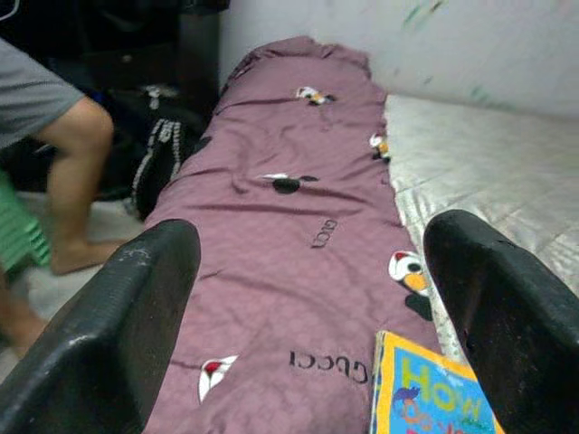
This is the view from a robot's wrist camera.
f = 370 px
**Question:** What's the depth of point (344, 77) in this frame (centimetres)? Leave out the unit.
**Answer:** 123.1

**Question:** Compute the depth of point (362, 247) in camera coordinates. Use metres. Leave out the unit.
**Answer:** 0.641

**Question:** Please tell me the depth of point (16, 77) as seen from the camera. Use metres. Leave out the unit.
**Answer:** 0.750

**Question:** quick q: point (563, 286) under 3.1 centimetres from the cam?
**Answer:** No.

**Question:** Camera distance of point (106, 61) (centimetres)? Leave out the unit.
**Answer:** 106.9

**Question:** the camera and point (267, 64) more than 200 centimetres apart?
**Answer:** No.

